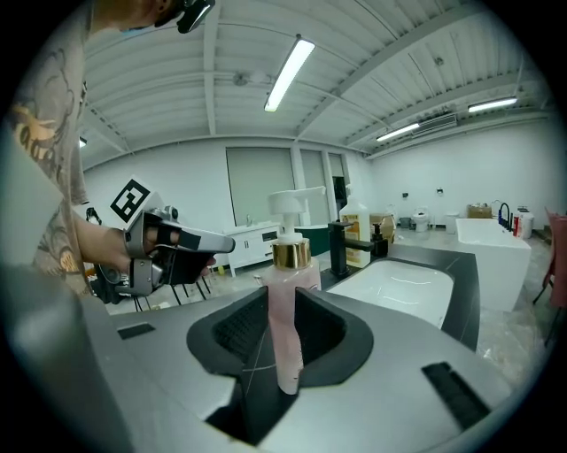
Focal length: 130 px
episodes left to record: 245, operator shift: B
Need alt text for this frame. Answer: Wrist-camera view of a pink pump bottle between dark gripper jaws, with a white basin behind it.
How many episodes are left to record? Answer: There are 245 episodes left to record.
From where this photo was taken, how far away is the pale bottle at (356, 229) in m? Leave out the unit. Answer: 0.44
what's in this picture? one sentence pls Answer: A pink pump bottle stands at a gripper's jaws near a sink, while a person on the left has a marker-tagged device at their hand in a bright white room.
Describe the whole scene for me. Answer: A fisheye view looks past dark gripper jaws at a pink pump bottle with a gold collar and white pump head. Behind it are a white basin with a black tap on a dark counter, and on the left a person in a patterned top has a device with a black-and-white marker at their hand. The room is large and white-walled, with a ribbed ceiling and strip lights.
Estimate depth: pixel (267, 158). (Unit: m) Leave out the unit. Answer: 3.03
